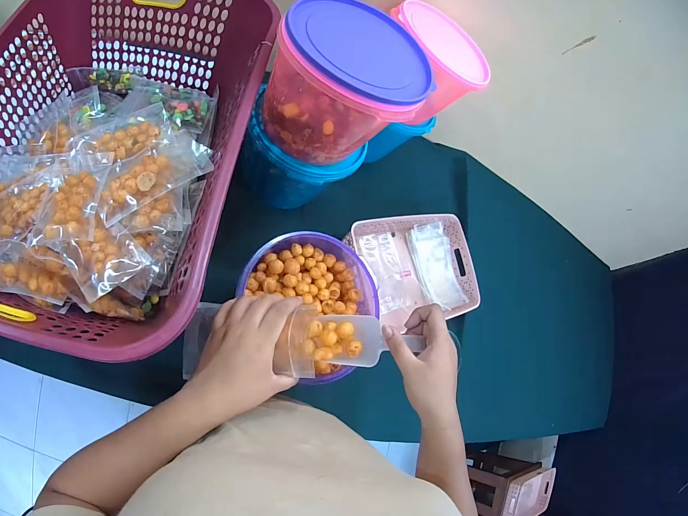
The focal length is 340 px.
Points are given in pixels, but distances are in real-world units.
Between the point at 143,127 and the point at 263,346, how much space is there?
0.373 metres

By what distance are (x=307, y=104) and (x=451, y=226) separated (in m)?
0.508

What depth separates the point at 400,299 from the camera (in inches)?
29.89

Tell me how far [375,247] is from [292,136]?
0.352 metres

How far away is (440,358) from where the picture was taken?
0.336 metres

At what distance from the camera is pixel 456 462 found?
0.322m

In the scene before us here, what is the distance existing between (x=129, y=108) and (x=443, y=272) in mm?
776

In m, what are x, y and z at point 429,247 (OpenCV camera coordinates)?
(0.210, -0.029, 0.810)

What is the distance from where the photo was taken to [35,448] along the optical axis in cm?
78.9

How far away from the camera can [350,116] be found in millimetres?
488

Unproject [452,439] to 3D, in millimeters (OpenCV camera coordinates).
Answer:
(128, 191, 320)

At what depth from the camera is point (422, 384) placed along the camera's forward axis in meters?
0.329

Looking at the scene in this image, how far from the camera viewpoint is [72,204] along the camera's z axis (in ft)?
1.056

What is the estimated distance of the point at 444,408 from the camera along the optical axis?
0.324 m

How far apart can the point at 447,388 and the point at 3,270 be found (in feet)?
1.890

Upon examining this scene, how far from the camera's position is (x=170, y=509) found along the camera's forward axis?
153 millimetres

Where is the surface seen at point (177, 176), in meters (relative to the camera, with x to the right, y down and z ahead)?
(-0.222, -0.117, 0.417)
